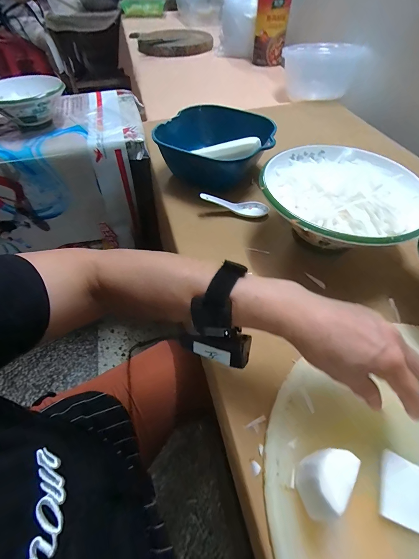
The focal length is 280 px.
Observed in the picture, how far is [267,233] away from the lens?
472 millimetres

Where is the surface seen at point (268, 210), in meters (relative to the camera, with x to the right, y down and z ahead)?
(0.108, -0.127, 0.504)

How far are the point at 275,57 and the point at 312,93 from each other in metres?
0.33

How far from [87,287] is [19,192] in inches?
21.50

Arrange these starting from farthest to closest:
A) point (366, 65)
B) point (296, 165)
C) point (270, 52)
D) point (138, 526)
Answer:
point (270, 52), point (366, 65), point (296, 165), point (138, 526)

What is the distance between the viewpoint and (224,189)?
1.785 feet

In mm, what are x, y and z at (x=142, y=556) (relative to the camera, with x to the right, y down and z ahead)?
(-85, 347, 349)

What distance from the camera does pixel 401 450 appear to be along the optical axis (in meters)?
0.28

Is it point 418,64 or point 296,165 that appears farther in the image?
point 418,64

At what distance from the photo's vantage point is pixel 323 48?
0.78 metres

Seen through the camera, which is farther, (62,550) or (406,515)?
(62,550)

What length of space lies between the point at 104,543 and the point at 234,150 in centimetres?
61.2

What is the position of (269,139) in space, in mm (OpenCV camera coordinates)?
(110, -258, 506)

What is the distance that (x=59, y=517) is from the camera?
210mm

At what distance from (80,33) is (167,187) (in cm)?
198.6

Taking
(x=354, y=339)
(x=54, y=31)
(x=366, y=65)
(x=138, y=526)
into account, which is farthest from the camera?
(x=54, y=31)

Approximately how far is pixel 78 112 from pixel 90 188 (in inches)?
8.89

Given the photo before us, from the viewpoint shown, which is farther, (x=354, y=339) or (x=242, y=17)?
(x=242, y=17)

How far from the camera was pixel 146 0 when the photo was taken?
1522mm

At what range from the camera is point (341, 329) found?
0.23 m

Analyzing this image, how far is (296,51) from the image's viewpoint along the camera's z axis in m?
0.80

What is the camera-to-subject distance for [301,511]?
0.813 ft

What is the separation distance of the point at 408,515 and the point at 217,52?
56.34 inches
